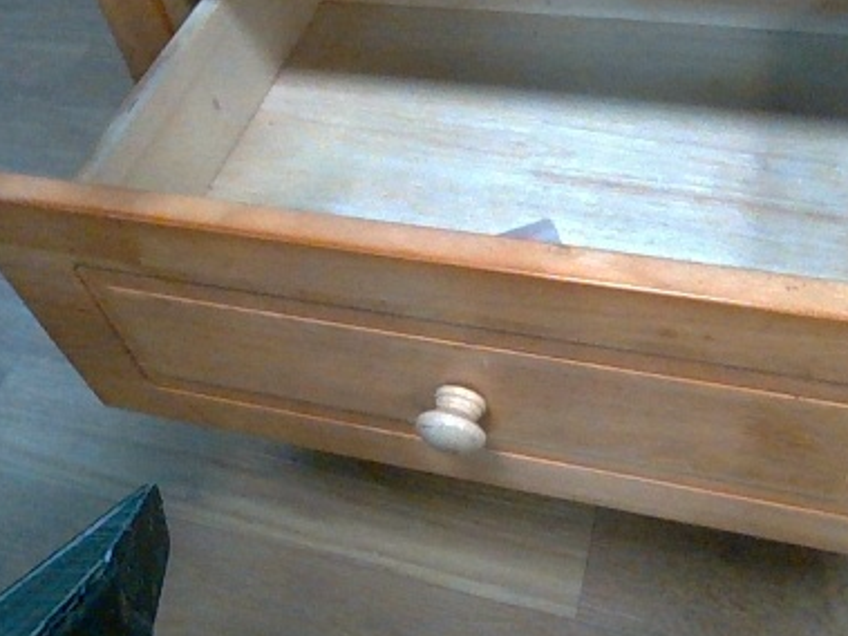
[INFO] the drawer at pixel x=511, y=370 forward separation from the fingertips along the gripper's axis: 0.175 metres.
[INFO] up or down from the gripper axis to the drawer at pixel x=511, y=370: Down.
